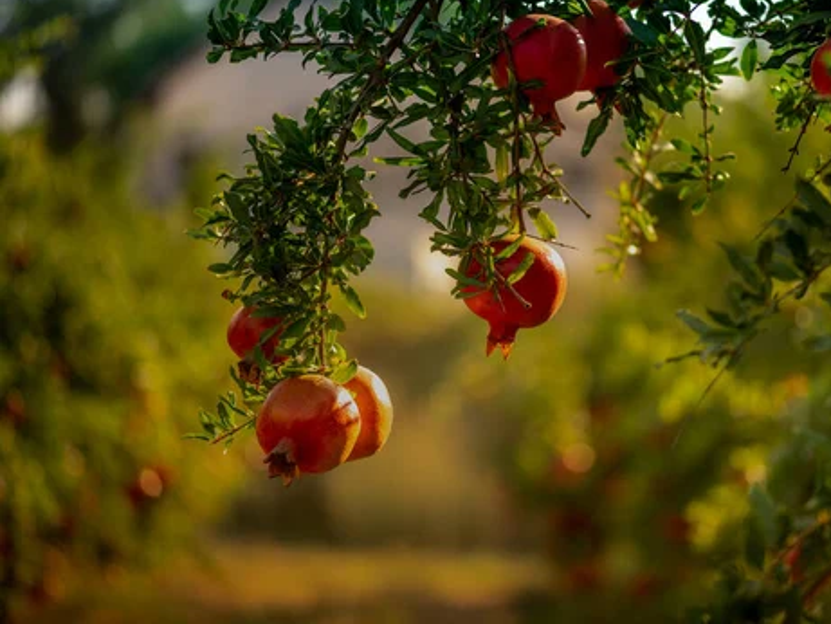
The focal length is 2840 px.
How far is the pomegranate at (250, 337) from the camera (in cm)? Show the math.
Edge pixels: (226, 333), (281, 333)
Actual size ≈ 4.9 cm
Size in the image = 281 - 226 = 55 px
Distance from the camera = focal length * actual size / size in the image = 2840 * 4.9 / 55 = 253.0 cm
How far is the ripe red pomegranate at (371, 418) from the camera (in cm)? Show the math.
Edge pixels: (361, 365), (365, 458)
Actual size ≈ 8.5 cm
Size in the image = sqrt((365 - 361)^2 + (458 - 365)^2) = 93 px
Distance from the camera = focal length * actual size / size in the image = 2840 * 8.5 / 93 = 259.6 cm
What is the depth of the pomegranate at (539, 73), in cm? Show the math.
Edge pixels: (570, 22), (534, 114)
Actual size ≈ 8.6 cm
Size in the image = sqrt((570 - 534)^2 + (114 - 22)^2) = 99 px
Distance from the camera = focal length * actual size / size in the image = 2840 * 8.6 / 99 = 246.7 cm
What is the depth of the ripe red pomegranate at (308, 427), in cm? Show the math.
Edge pixels: (307, 374), (307, 474)
Actual size ≈ 8.8 cm
Size in the image = 474 - 374 = 100 px
Distance from the camera = focal length * actual size / size in the image = 2840 * 8.8 / 100 = 249.9 cm
